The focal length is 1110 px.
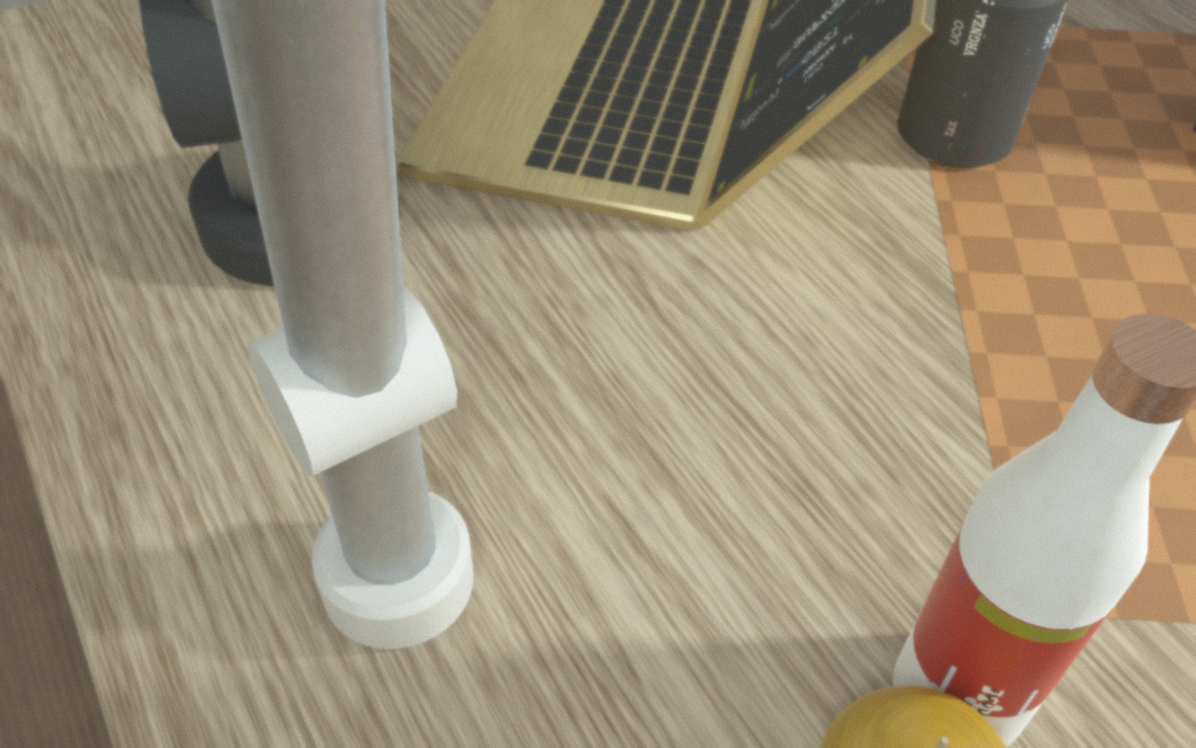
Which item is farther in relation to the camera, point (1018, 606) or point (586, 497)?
point (586, 497)

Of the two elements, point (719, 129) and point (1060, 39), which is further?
point (1060, 39)

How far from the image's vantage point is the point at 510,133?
2.472 feet

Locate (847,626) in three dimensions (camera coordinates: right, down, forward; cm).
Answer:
(11.8, 12.0, 52.6)

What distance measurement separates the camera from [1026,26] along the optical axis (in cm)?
66.9

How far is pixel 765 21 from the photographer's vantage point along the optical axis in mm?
828

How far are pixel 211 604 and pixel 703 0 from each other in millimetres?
593

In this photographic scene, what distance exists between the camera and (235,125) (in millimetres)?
594

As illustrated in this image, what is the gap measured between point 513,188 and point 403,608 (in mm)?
322

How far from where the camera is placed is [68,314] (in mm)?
650

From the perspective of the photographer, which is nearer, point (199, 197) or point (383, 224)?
point (383, 224)

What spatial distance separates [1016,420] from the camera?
0.61 metres

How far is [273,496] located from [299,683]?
0.351ft

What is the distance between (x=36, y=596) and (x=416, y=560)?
1229mm

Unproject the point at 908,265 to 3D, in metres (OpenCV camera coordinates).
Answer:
(0.194, -0.068, 0.693)

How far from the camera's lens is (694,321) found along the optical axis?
0.66 m

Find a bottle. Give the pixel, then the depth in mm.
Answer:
[1055, 535], 374 mm

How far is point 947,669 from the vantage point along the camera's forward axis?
1.474 ft
